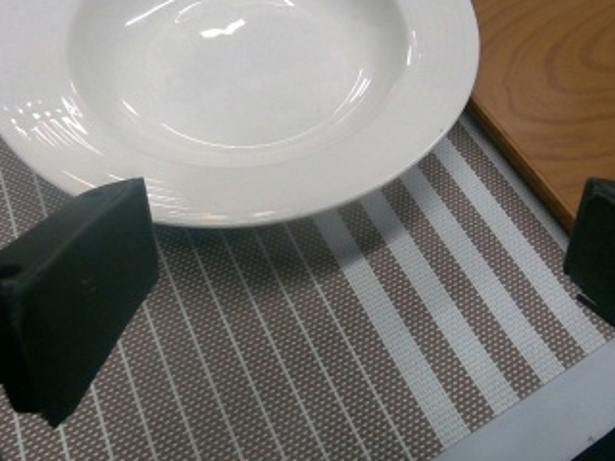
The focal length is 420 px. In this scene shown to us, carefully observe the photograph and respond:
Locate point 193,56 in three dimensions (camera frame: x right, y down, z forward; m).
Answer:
(-0.057, -0.088, 0.214)

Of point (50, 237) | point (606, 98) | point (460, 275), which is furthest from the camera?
point (606, 98)

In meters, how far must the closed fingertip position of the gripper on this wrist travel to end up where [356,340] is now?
0.070

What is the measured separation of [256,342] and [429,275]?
2.93 inches

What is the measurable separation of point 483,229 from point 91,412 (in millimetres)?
168

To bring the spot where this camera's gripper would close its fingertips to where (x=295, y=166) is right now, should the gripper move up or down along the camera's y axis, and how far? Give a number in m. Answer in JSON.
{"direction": "up", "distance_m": 0.020}

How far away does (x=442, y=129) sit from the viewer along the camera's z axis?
0.160 m

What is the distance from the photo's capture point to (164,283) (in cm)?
17.0

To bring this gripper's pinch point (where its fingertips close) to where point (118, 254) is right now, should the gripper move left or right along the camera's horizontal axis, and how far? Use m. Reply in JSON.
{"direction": "left", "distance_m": 0.046}

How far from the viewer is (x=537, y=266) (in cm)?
17.1

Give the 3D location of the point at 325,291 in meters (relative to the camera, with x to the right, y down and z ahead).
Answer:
(0.008, 0.024, 0.168)

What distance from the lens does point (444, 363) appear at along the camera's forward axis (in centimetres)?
15.5

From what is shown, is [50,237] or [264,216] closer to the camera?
[50,237]

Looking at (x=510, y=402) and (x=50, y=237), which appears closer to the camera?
(x=50, y=237)

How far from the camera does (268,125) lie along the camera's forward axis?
19.7cm

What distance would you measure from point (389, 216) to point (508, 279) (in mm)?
56

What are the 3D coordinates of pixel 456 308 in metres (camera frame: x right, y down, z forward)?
(0.060, 0.031, 0.164)

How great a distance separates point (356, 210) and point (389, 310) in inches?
1.82

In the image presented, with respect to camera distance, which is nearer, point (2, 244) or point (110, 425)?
point (110, 425)

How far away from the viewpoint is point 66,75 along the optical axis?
0.598ft

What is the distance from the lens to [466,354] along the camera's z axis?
15.6 centimetres

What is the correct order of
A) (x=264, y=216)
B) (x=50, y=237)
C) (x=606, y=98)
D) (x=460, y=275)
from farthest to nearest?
1. (x=606, y=98)
2. (x=460, y=275)
3. (x=264, y=216)
4. (x=50, y=237)

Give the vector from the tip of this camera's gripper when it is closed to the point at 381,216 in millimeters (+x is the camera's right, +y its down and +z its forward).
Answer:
(21, -2, 75)

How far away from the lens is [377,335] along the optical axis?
6.29 inches

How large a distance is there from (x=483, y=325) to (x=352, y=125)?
0.330ft

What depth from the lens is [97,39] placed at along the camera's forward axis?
207 mm

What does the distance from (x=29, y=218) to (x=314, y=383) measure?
5.36 inches
